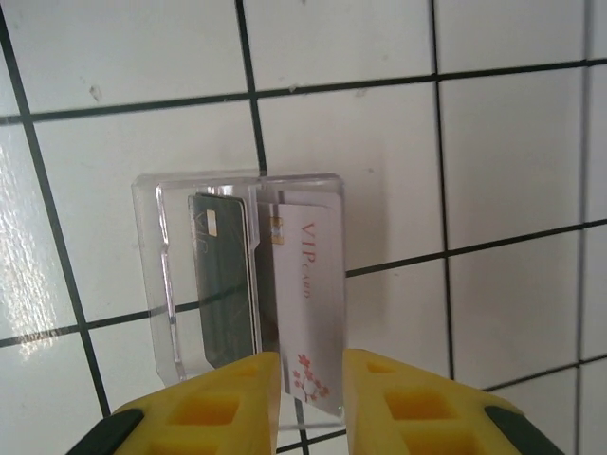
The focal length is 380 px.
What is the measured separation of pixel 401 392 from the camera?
0.229ft

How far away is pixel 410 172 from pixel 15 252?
0.200 metres

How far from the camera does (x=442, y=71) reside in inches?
7.92

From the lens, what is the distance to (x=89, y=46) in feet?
0.535

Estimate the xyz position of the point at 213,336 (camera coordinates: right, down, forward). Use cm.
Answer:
(-4.3, 5.0, 17.9)

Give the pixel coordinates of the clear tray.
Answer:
(152,284)

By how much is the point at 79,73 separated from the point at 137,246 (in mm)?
82

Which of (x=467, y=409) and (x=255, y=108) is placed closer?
(x=467, y=409)

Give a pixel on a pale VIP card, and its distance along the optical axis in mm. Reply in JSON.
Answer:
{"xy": [308, 284], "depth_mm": 147}

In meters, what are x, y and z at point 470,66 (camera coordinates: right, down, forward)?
(0.092, -0.091, 0.204)

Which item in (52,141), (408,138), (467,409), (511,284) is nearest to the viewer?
(467,409)

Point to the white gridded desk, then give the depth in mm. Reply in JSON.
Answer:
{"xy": [512, 171], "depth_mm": 222}

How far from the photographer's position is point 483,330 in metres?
0.237

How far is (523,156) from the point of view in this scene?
222mm

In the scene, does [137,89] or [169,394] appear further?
[137,89]

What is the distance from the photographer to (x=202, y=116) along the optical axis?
178 mm

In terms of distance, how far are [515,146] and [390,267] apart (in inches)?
4.08

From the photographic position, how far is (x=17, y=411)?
183 mm

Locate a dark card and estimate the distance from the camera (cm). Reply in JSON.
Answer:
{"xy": [223, 284], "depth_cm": 15.9}

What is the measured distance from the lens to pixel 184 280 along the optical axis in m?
0.189

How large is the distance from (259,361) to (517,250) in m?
0.209
